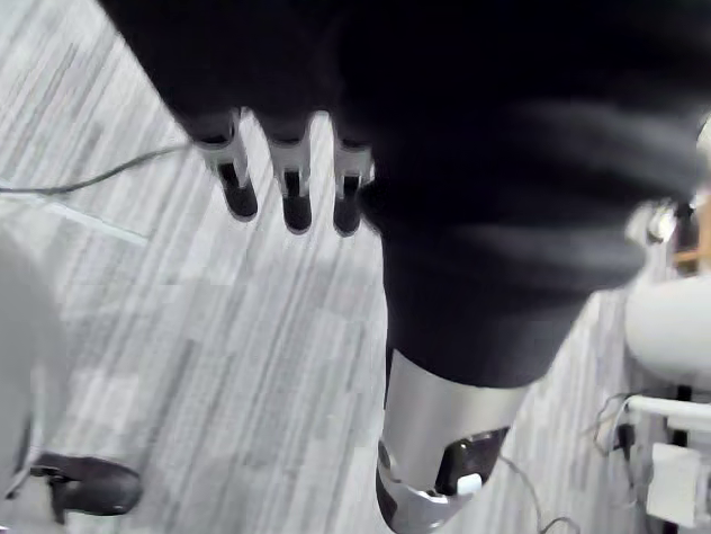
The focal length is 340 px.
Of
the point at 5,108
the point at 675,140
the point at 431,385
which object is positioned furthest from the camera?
the point at 5,108

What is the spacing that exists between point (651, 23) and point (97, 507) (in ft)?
2.285

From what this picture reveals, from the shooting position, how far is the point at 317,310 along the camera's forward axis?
68.3 centimetres

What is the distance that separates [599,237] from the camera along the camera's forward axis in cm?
10.4

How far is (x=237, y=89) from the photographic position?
76 millimetres

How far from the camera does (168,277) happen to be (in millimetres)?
566

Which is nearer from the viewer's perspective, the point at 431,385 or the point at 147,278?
the point at 431,385

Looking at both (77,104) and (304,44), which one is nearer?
(304,44)

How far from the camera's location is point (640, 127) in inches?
3.38

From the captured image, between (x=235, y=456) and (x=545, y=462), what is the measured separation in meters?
0.891

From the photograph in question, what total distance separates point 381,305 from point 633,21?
695mm

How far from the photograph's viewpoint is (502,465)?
0.889 m

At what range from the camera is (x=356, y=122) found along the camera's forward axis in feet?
0.248

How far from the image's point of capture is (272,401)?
24.70 inches

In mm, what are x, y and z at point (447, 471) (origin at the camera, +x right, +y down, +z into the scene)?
(47, 104, 169)

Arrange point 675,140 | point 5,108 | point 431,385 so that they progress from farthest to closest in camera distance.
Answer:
point 5,108, point 431,385, point 675,140

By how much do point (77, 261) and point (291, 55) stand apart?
60.5 centimetres

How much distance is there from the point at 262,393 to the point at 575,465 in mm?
1037

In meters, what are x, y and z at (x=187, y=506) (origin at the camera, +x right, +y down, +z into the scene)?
(-0.274, 0.391, 0.548)

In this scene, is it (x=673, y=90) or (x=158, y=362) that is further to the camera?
(x=158, y=362)

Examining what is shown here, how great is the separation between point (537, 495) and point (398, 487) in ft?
3.423

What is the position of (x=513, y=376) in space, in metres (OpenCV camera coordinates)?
(0.067, 0.047, 0.141)

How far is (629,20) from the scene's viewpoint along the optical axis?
69mm
